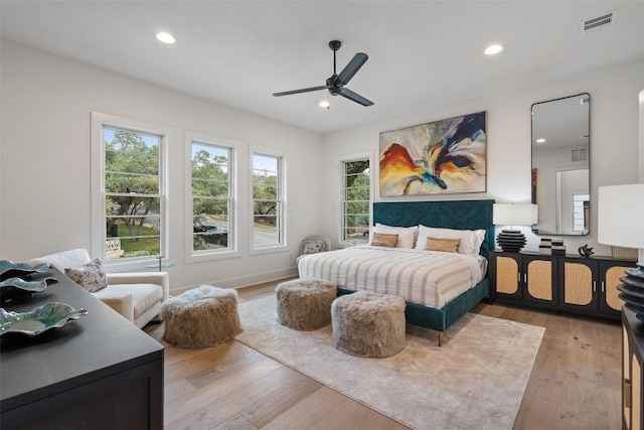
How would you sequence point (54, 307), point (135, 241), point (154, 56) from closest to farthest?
point (54, 307) < point (154, 56) < point (135, 241)

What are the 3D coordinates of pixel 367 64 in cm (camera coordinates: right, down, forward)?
(54, -176, 348)

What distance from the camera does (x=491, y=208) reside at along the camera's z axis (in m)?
4.29

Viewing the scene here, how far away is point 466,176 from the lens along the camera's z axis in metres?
4.58

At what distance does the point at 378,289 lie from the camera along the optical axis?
317cm

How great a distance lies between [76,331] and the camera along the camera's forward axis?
33.3 inches

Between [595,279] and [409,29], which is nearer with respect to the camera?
[409,29]

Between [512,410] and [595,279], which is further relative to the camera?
[595,279]

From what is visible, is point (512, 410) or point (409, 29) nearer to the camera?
point (512, 410)

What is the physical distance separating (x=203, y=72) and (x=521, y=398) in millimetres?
4426

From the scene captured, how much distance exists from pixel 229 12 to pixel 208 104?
7.32 feet

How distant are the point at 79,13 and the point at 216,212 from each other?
9.35 ft

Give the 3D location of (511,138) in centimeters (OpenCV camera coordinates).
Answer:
(271, -109, 424)

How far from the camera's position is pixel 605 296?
10.7 ft

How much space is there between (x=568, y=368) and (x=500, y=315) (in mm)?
1214

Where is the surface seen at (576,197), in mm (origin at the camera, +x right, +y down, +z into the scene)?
(3211, -216, 3750)

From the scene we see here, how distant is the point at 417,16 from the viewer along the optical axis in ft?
8.61

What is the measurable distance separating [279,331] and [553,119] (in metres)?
4.35

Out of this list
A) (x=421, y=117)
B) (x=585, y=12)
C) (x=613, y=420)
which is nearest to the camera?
(x=613, y=420)

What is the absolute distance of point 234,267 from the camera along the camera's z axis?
4910 millimetres

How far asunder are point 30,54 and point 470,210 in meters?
5.69

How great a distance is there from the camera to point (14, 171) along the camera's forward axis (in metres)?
3.01

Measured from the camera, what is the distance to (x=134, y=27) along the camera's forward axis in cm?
278
